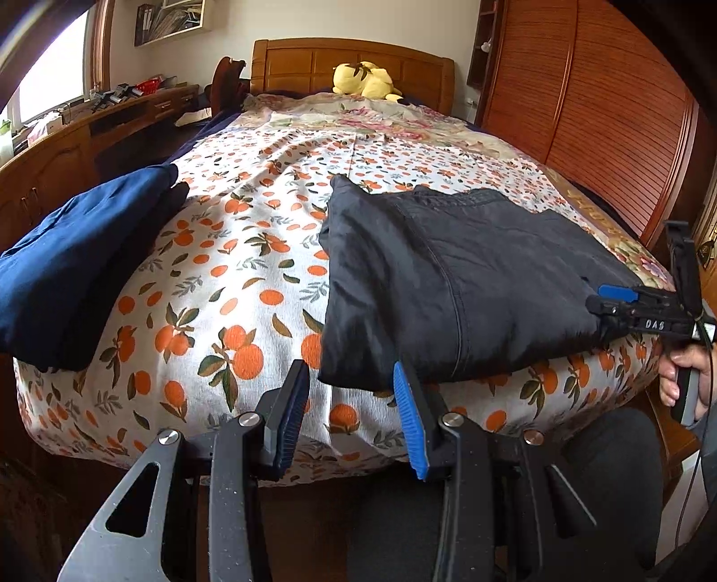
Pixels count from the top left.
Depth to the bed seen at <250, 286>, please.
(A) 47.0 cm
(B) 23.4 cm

B

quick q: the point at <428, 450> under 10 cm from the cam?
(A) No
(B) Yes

B

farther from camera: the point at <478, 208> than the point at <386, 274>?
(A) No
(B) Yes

B

